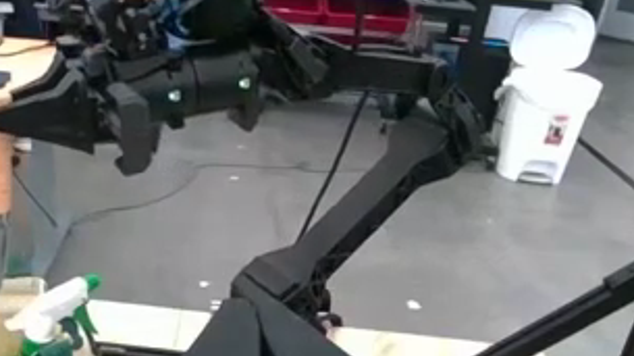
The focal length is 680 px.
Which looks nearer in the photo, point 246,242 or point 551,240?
point 246,242

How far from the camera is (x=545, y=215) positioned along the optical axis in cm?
364.3

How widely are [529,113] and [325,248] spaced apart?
336.9 centimetres

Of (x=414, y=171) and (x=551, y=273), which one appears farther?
(x=551, y=273)

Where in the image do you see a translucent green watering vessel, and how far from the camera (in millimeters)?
(53, 307), 567 millimeters

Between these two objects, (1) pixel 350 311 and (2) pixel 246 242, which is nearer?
(1) pixel 350 311

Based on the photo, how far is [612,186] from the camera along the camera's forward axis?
4181 mm

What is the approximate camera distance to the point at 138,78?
0.482 m

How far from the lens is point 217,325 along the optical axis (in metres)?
0.092

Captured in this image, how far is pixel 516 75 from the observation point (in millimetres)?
3887

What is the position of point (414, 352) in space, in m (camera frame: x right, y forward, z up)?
(0.120, 0.876, -0.222)

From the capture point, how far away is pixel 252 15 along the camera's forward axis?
52.3 cm

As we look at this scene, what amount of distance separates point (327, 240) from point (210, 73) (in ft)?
0.831

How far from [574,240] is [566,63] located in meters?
1.033

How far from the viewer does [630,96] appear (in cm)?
582.0

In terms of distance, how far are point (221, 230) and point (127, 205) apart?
0.464m

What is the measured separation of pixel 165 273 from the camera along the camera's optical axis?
2.542m

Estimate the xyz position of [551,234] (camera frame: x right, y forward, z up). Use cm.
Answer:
(108.9, 342.8, -27.4)
